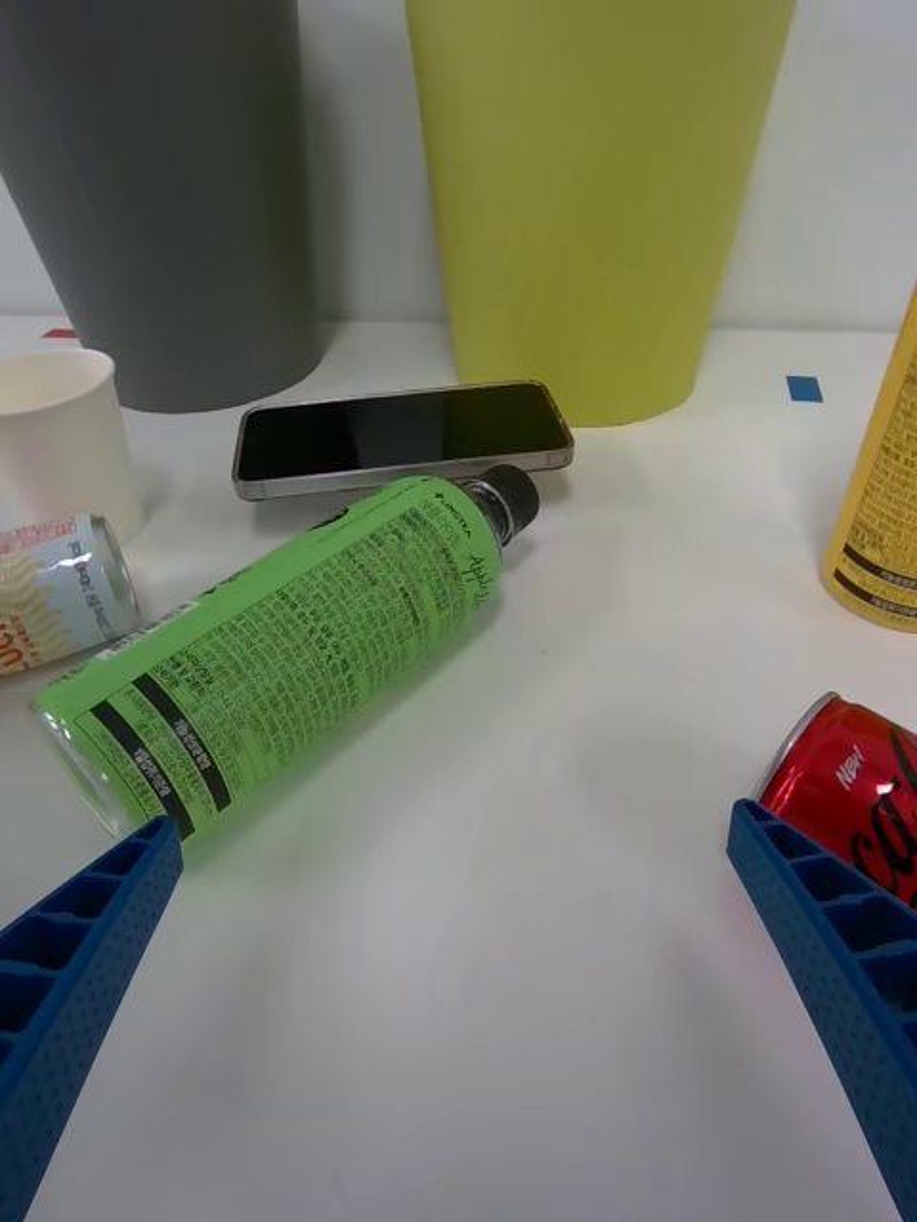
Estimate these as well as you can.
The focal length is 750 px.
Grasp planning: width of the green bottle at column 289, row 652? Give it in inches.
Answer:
2.4 in.
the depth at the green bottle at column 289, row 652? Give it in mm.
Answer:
230 mm.
